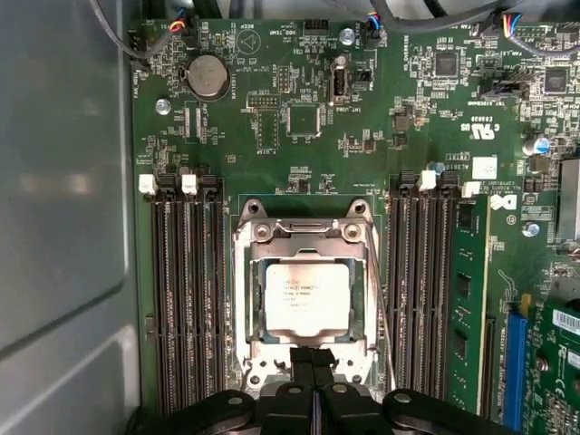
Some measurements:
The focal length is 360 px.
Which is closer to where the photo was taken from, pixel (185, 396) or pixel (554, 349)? Pixel (554, 349) is closer.
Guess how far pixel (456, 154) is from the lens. Maybe 18.8 centimeters.
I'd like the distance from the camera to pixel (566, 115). The camera is 18.7 centimeters from pixel (566, 115).
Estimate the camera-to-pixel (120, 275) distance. Approximately 17.8 centimeters.
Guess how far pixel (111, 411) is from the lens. Depth: 17.7 centimeters.
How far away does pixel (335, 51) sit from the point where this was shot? Approximately 18.3 centimeters.
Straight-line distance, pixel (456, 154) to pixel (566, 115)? Close to 6.2 centimeters.
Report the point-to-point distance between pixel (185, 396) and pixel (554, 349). ~18.7 centimeters
